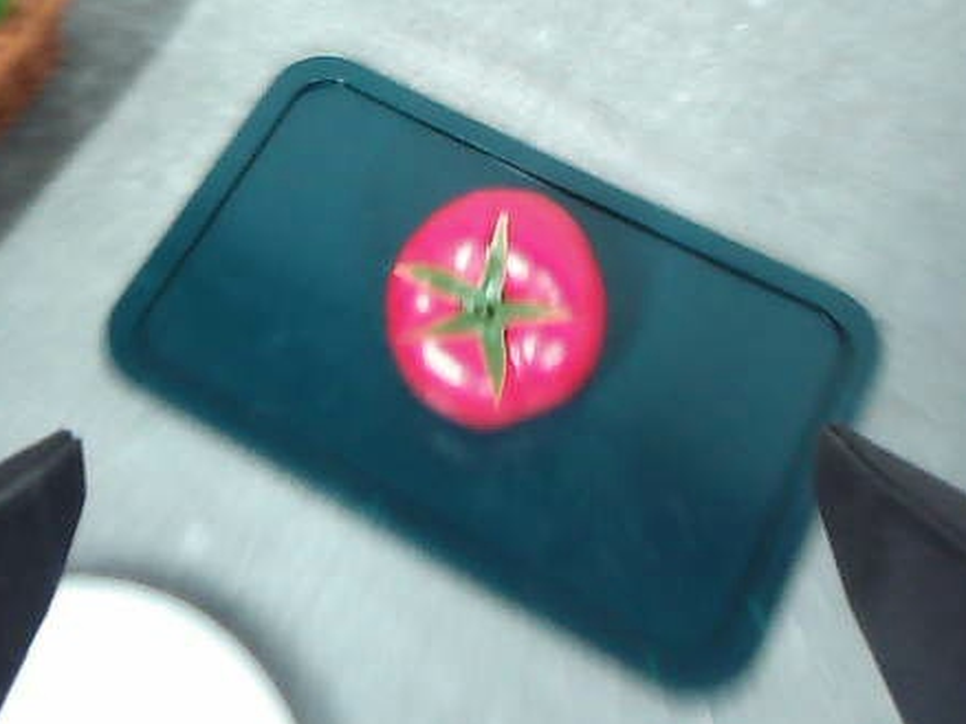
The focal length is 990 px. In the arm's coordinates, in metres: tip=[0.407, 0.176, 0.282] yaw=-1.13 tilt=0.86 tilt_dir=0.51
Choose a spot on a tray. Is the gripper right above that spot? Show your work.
Tray: at (267, 291)
Spot straight below the gripper: (504, 642)
Offset right in the image ≈ -0.091 m
Offset up in the image ≈ 0.126 m
Image right, in the arm's axes = (cos(yaw), sin(yaw)) = (cos(-1.13), sin(-1.13)) = (0.427, -0.904)
Image up, in the arm's axes = (-sin(yaw), cos(yaw)) = (0.904, 0.427)
Move = offset right × image right + offset up × image up = -0.091 × (0.427, -0.904) + 0.126 × (0.904, 0.427) = (0.075, 0.136) m
Goal = tip + move = (0.407, 0.176) + (0.075, 0.136) = (0.482, 0.312) m
Distance to move = √(0.075² + 0.136²) = 0.155 m
Lined up (within 0.02 m)? 0.155 ≥ 0.02, so no
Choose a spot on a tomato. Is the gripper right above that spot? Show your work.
Tomato: at (496, 306)
Spot straight below the gripper: (504, 642)
Offset right in the image ≈ 0.001 m
Offset up in the image ≈ 0.091 m
Image right, in the arm's axes = (cos(yaw), sin(yaw)) = (cos(-1.13), sin(-1.13)) = (0.427, -0.904)
Image up, in the arm's axes = (-sin(yaw), cos(yaw)) = (0.904, 0.427)
Move = offset right × image right + offset up × image up = 0.001 × (0.427, -0.904) + 0.091 × (0.904, 0.427) = (0.083, 0.038) m
Goal = tip + move = (0.407, 0.176) + (0.083, 0.038) = (0.490, 0.214) m
Distance to move = √(0.083² + 0.038²) = 0.091 m
Lined up (within 0.02 m)? 0.091 ≥ 0.02, so no
